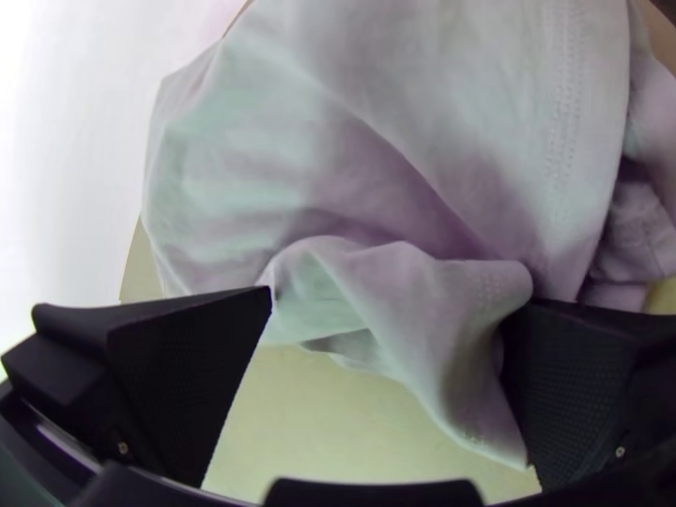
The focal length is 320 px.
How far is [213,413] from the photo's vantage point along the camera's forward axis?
0.244 ft

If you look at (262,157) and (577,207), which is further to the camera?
(262,157)

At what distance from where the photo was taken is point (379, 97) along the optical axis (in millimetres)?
93

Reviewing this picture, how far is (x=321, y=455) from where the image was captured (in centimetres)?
21.2

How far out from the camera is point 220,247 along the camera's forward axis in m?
0.16

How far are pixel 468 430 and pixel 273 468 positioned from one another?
0.27 m

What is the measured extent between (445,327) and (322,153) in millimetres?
75

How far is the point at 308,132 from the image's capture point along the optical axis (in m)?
0.12

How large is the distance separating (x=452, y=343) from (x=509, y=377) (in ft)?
0.09

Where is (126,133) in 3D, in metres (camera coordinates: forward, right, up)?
(0.258, -0.218, 0.111)

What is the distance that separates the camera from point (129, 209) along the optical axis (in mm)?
345

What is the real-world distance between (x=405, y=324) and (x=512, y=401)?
0.136 feet

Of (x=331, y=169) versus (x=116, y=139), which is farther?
(x=116, y=139)

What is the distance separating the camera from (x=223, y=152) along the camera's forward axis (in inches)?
5.48

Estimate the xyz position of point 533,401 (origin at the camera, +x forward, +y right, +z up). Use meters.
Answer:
(0.064, 0.047, -0.039)

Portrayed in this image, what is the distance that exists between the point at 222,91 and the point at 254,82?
0.02 m

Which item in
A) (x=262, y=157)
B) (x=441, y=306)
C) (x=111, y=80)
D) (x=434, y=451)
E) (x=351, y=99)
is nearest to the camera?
(x=441, y=306)

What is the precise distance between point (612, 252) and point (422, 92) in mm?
77

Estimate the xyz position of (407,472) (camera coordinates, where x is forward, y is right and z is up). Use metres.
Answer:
(0.168, 0.039, -0.142)

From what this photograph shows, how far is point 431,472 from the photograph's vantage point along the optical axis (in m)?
0.16

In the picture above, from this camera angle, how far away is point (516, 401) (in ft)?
0.24

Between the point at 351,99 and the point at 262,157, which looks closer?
the point at 351,99

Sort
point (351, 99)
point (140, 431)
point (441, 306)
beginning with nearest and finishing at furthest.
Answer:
point (140, 431) < point (441, 306) < point (351, 99)
